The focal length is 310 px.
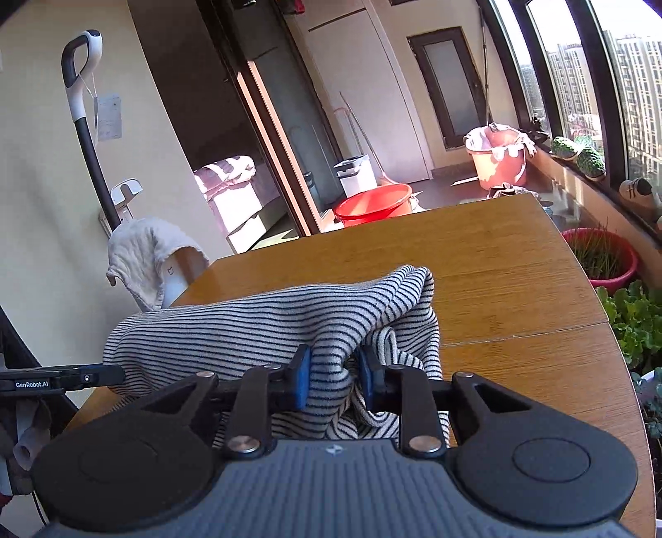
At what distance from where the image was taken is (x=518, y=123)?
1.846 m

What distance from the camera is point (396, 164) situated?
91.02 inches

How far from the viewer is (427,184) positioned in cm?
221.6

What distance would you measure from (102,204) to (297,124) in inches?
80.34

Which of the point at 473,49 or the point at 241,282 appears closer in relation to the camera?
the point at 241,282

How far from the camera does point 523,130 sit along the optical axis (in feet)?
5.807

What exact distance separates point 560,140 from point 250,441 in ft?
5.809

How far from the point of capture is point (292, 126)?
2.202 meters

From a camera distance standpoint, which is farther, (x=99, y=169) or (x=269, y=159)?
(x=269, y=159)

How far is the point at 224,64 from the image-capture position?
4.376 feet

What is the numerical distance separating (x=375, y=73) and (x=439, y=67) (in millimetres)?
496

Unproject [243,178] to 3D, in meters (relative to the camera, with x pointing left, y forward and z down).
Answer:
(0.653, 2.091, -0.745)

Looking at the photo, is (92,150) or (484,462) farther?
(92,150)

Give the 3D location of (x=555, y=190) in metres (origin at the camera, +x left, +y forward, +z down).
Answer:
(-1.212, 1.324, -0.493)

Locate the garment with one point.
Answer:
(265, 327)

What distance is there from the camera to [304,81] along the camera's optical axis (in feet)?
6.961

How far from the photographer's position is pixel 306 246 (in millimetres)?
474

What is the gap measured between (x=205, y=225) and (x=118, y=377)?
2.802 ft
